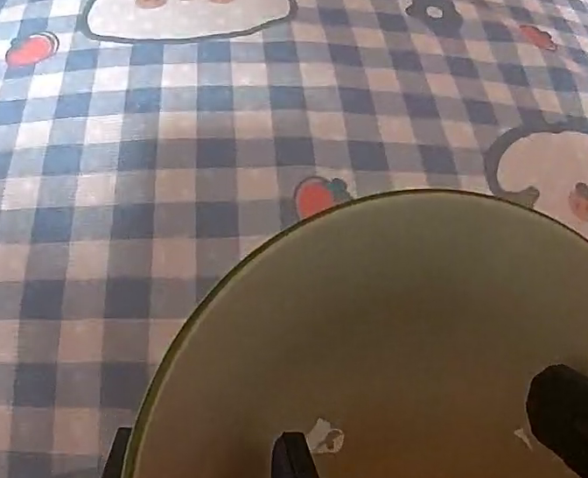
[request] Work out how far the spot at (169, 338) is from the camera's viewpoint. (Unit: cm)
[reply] Around 15.9 cm.
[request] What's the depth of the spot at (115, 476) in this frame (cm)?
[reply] The camera is 8.6 cm from the spot at (115, 476).
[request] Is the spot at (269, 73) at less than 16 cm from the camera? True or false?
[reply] false
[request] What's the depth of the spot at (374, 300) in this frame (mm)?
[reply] Approximately 113 mm.
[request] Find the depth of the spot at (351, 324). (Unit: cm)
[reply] 11.4 cm from the camera.
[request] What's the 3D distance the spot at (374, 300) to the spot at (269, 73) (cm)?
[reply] Straight line: 13.6 cm.
